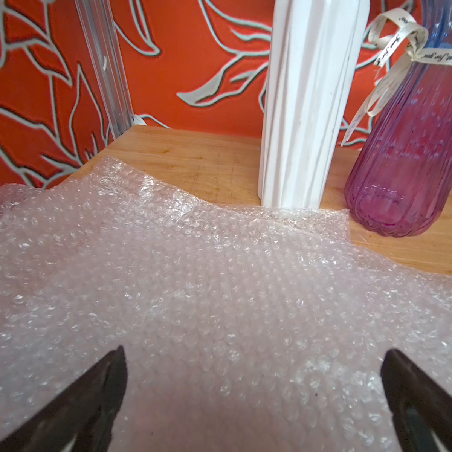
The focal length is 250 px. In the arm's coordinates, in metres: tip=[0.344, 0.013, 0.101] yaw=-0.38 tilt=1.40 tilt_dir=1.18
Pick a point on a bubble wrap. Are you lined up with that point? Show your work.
Bubble wrap: at (257, 316)
Spot straight below the gripper: (248, 429)
Error right in the picture ≈ 0.006 m
Error up in the picture ≈ 0.064 m
Picture right, in the arm's axes = (cos(yaw), sin(yaw)) = (cos(-0.38), sin(-0.38)) = (0.929, -0.371)
Picture up, in the arm's axes = (-sin(yaw), cos(yaw)) = (0.371, 0.929)
Move = error right × picture right + error up × picture up = 0.006 × (0.929, -0.371) + 0.064 × (0.371, 0.929) = (0.029, 0.057) m
Goal = tip + move = (0.344, 0.013) + (0.029, 0.057) = (0.373, 0.070) m
Length of the move = √(0.029² + 0.057²) = 0.064 m
Lined up (within 0.02 m)? 0.064 ≥ 0.02, so no
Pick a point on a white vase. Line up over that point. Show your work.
White vase: at (317, 32)
Spot straight below the gripper: (248, 429)
Error right in the picture ≈ 0.043 m
Error up in the picture ≈ 0.189 m
Picture right, in the arm's axes = (cos(yaw), sin(yaw)) = (cos(-0.38), sin(-0.38)) = (0.929, -0.371)
Picture up, in the arm's axes = (-sin(yaw), cos(yaw)) = (0.371, 0.929)
Move = error right × picture right + error up × picture up = 0.043 × (0.929, -0.371) + 0.189 × (0.371, 0.929) = (0.110, 0.160) m
Goal = tip + move = (0.344, 0.013) + (0.110, 0.160) = (0.454, 0.173) m
Length of the move = √(0.110² + 0.160²) = 0.194 m
Lined up before moving (within 0.02 m)? 0.194 ≥ 0.02, so no
